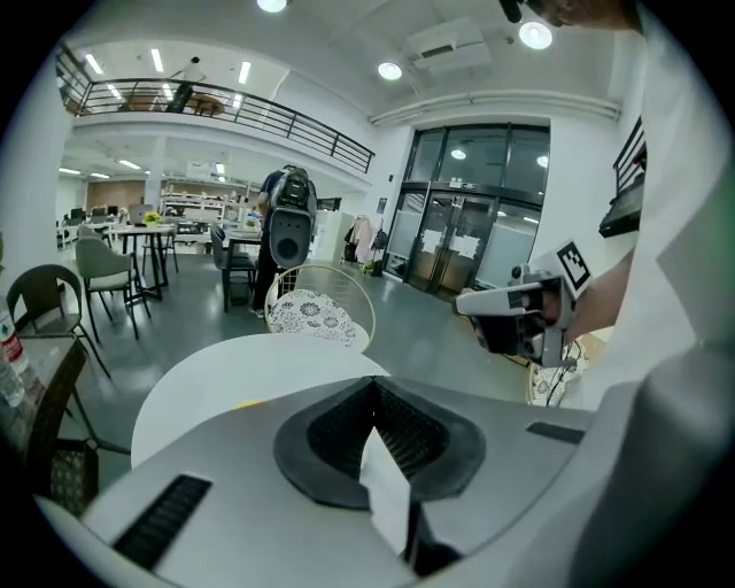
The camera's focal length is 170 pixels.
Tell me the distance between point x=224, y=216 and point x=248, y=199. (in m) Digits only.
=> 0.65
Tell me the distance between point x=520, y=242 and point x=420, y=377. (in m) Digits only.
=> 3.19
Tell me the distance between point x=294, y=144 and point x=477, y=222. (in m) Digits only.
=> 4.34
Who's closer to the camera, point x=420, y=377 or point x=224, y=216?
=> point x=420, y=377
